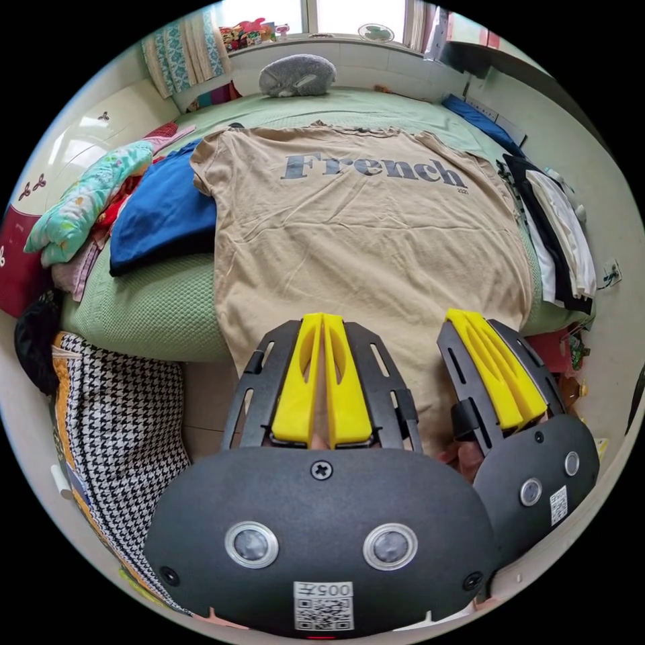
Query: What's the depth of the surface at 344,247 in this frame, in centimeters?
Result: Close to 26.0 cm.
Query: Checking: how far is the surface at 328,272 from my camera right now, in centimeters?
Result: Maybe 25.5 cm.
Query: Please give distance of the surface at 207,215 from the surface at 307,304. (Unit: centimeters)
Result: Estimated: 23.2 cm.
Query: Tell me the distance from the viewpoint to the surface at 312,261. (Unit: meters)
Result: About 0.259 m from the camera.
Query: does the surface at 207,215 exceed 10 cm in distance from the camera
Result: Yes.
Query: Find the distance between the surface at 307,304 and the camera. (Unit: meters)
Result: Maybe 0.241 m.
